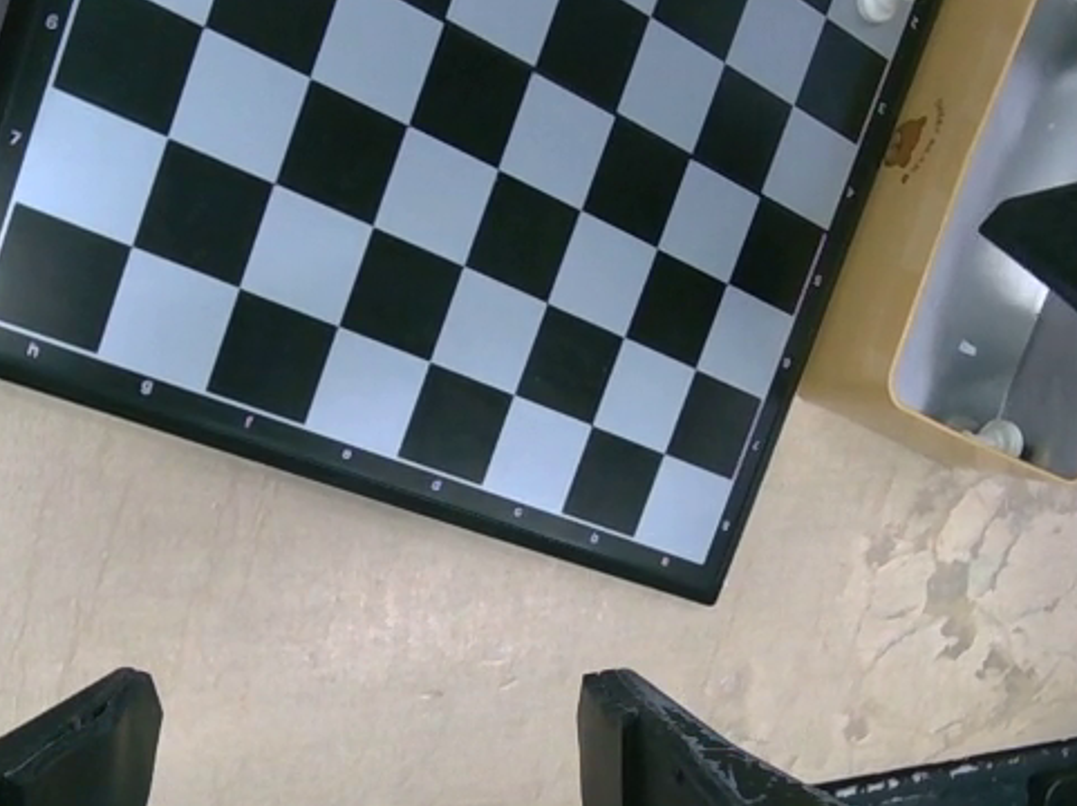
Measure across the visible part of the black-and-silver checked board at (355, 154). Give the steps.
Physical size: about 27.8 cm
Opposite edges: (2, 42), (823, 304)
Apparent size = sqrt((823 - 2)^2 + (304 - 42)^2) = 862 px
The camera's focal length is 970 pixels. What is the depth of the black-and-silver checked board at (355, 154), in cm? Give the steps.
Depth = focal length * physical size / apparent size = 970 * 27.8 / 862 = 31.3 cm
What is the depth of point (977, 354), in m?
0.400
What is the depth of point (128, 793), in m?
0.131
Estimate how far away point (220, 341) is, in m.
0.281
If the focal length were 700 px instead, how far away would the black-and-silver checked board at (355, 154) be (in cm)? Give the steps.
Depth = focal length * physical size / apparent size = 700 * 27.8 / 862 = 22.6 cm
